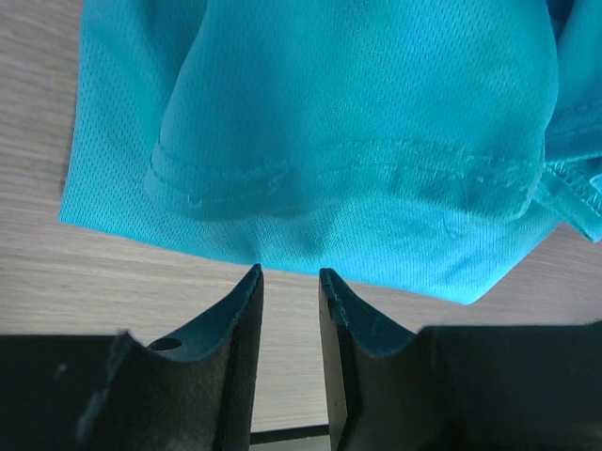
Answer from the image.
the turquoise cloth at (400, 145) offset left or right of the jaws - 32 millimetres right
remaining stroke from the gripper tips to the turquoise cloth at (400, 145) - 6 millimetres
